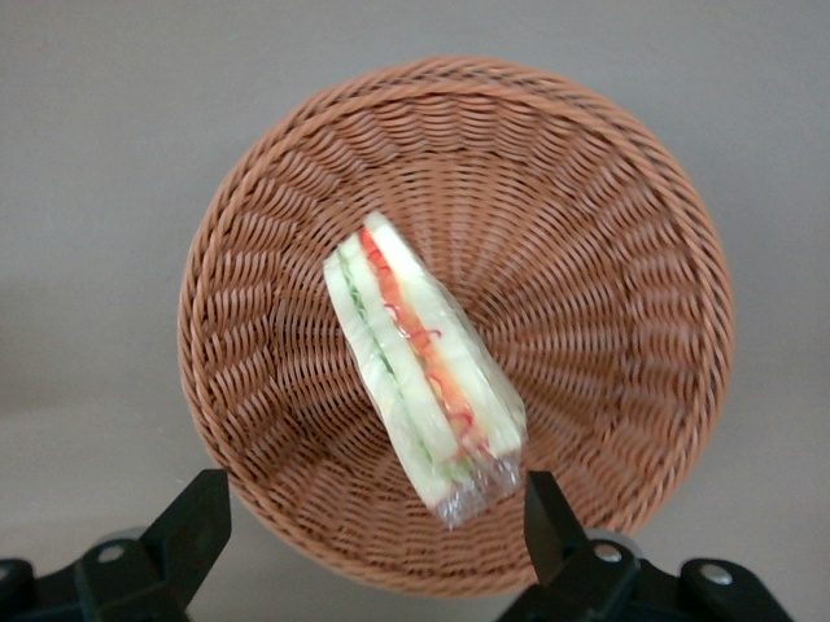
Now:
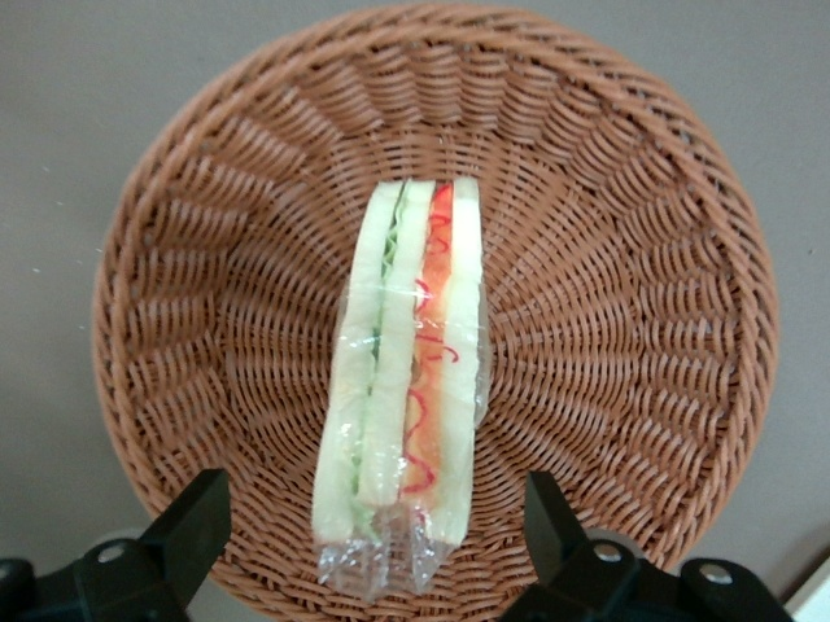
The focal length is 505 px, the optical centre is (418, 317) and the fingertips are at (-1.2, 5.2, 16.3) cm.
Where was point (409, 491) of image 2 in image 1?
[462, 437]
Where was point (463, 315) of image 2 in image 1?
[425, 303]
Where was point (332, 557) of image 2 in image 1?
[450, 507]
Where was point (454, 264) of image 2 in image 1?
[398, 276]
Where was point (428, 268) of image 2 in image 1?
[385, 292]
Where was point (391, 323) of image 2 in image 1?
[386, 344]
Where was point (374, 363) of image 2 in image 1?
[392, 377]
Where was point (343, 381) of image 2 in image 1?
[380, 399]
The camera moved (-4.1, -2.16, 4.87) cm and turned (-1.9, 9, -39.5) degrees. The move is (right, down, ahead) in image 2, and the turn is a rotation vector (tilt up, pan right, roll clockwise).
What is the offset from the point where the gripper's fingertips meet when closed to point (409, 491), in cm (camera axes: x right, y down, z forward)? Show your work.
Match in image 1: (462, 437)
Lens distortion: small
Corrected for the turn = (462, 437) rotated by (1.9, -9, 39.5) degrees = (307, 396)
Parallax in x = 307 - 409 = -102 px
Pixels from centre = 307 - 418 = -111 px
Depth = (focal length × move right - pixels from centre × move ahead) / parallax = (505 × (-4.1) - (-111) × 4.87) / (-102) = (-2070.5 - (-540.57)) / (-102) = -1529.93 / (-102) = 15.0 cm
Right of the camera = (x - centre x) × depth / focal length = (409 - 418) × 15.0 / 505 = -0.3 cm
Down from the camera = (y - centre y) × depth / focal length = (491 - 317) × 15.0 / 505 = 5.2 cm
Offset = (right, down, depth) - fingertips = (-0.3, 5.2, 15.0) - (-1.2, 5.2, 16.3) = (0.9, 0.0, -1.3) cm
Would closing now pinch that exact spot? yes
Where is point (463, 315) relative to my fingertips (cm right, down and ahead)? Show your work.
Match in image 1: (425, 303)
Lens distortion: small
Corrected for the turn = (425, 303) rotated by (1.9, -9, 39.5) degrees = (364, 269)
Parallax in x = 364 - 463 = -99 px
Pixels from centre = 364 - 418 = -54 px
Depth = (focal length × move right - pixels from centre × move ahead) / parallax = (505 × (-4.1) - (-54) × 4.87) / (-99) = (-2070.5 - (-262.98)) / (-99) = -1807.52 / (-99) = 18.3 cm
Right of the camera = (x - centre x) × depth / focal length = (463 - 418) × 18.3 / 505 = 1.6 cm
Down from the camera = (y - centre y) × depth / focal length = (315 - 317) × 18.3 / 505 = -0.1 cm
Offset = (right, down, depth) - fingertips = (1.6, -0.1, 18.3) - (-1.2, 5.2, 16.3) = (2.8, -5.3, 2.0) cm
Would closing now pinch that exact spot? no
